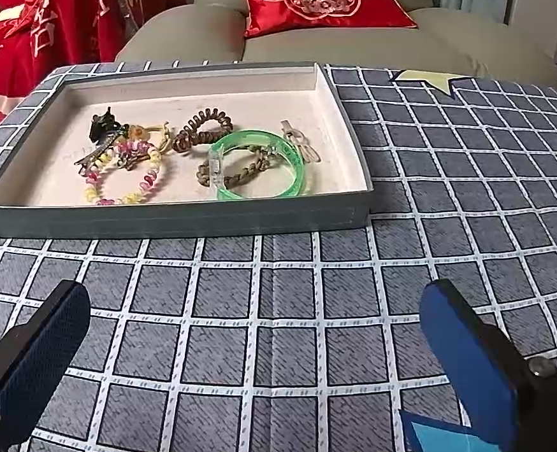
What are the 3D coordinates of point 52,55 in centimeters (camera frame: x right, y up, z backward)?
(-54.7, 40.0, -76.7)

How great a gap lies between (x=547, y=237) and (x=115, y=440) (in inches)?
13.03

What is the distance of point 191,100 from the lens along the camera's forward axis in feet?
1.308

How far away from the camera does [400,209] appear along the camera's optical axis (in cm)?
29.0

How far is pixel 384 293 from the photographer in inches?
9.40

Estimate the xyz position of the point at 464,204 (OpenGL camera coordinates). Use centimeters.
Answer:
(15.2, 1.3, -29.4)

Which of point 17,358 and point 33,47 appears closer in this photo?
point 17,358

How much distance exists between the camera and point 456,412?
18.3 cm

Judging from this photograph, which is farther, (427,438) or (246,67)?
(246,67)

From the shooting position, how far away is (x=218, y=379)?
20.0cm

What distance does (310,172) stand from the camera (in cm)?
31.5

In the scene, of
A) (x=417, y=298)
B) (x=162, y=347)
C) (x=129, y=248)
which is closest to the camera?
(x=162, y=347)

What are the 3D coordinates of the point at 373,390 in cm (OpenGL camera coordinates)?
(5.2, -9.0, -19.6)

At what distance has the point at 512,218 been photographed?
0.926 ft

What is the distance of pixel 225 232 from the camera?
10.52 inches

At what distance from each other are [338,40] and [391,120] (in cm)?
46.3

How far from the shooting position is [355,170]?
11.36 inches

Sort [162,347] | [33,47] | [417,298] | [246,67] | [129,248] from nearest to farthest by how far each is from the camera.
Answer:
1. [162,347]
2. [417,298]
3. [129,248]
4. [246,67]
5. [33,47]

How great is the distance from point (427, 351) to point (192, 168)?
0.225 metres

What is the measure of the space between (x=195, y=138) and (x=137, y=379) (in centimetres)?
20.2

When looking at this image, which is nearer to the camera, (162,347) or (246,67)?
(162,347)

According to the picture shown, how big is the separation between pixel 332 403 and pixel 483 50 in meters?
0.833

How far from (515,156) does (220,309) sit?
0.318m
